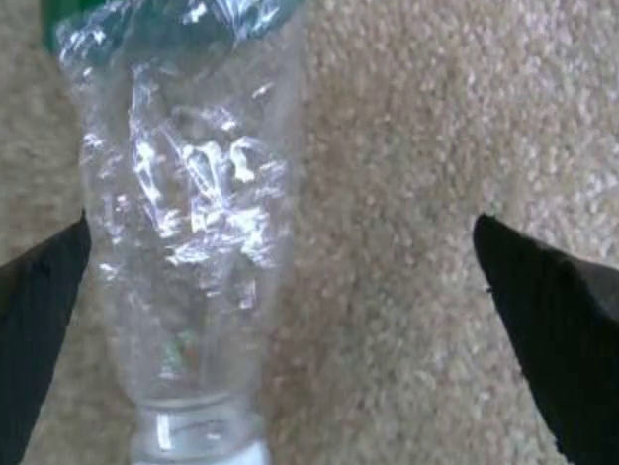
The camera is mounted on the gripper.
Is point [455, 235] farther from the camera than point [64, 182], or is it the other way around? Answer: point [455, 235]
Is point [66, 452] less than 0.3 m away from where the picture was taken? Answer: Yes
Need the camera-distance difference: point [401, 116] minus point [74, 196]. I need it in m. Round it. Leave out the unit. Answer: 0.02
